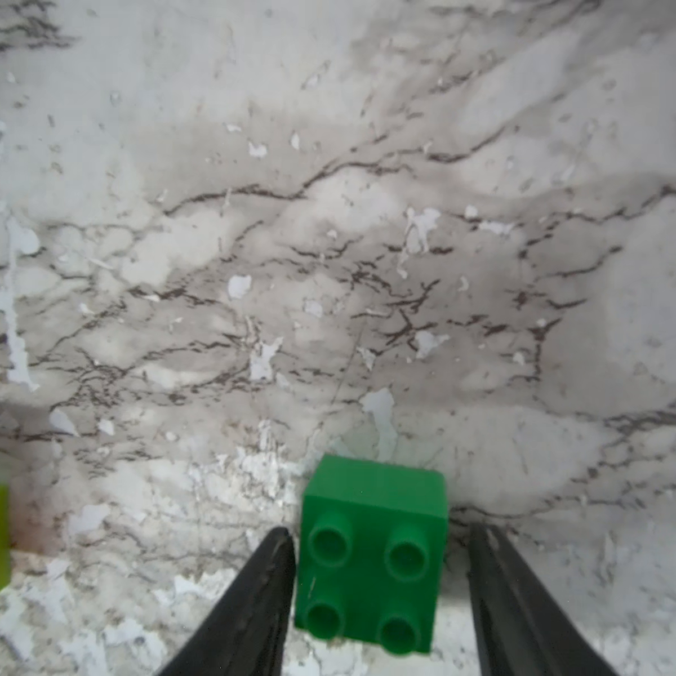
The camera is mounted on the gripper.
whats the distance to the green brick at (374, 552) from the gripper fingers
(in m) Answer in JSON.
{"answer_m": 0.015}

